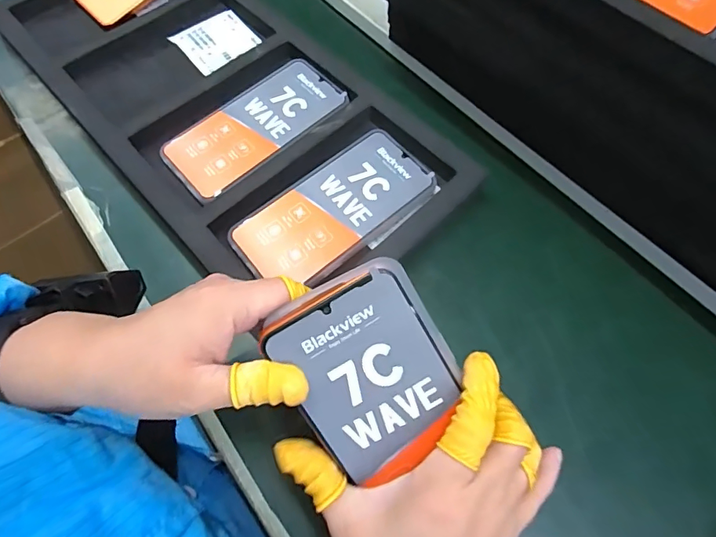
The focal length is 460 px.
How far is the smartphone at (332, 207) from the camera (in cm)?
37.0
